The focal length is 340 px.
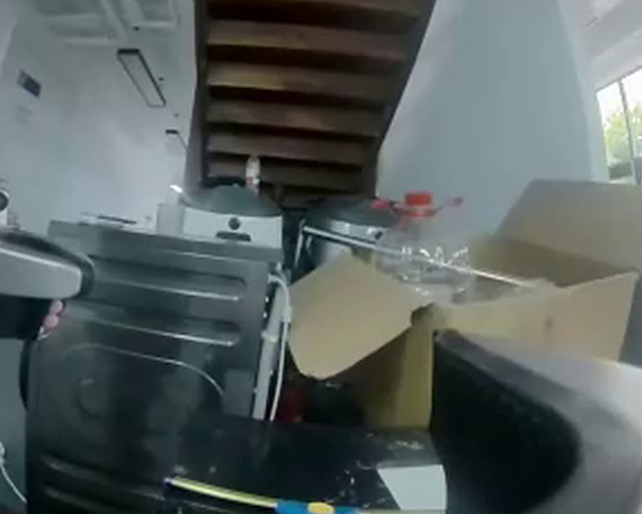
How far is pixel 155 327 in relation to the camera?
650 millimetres

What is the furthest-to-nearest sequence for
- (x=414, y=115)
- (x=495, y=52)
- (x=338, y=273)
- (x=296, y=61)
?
(x=414, y=115) → (x=296, y=61) → (x=495, y=52) → (x=338, y=273)

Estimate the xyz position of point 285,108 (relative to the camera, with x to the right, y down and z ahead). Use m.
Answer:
(-0.196, -0.975, 2.119)

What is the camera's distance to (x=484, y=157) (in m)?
1.535

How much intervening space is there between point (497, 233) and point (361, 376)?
0.688m

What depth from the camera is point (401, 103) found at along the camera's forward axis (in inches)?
87.44

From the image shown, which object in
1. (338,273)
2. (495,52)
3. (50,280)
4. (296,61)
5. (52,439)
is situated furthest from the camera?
(296,61)

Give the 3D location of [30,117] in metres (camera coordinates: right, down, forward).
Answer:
(-1.998, -0.925, 1.629)

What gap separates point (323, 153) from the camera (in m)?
2.418

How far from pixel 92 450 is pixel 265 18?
2.040m

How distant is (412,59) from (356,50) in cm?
32.5

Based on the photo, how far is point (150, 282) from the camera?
0.641m

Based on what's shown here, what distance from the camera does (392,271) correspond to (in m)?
0.846

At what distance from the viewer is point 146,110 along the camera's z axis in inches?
133.34

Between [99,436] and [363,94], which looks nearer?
[99,436]

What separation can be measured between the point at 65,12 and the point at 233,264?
2.516 meters

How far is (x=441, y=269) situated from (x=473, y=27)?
1.367 meters

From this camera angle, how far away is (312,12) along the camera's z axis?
5.284 ft

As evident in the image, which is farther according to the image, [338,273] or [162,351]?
[338,273]

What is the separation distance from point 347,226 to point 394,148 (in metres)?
0.993

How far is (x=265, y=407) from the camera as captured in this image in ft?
2.412

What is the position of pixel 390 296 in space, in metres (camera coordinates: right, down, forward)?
(0.137, 0.078, 0.718)

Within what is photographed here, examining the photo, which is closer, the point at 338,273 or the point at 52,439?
the point at 52,439
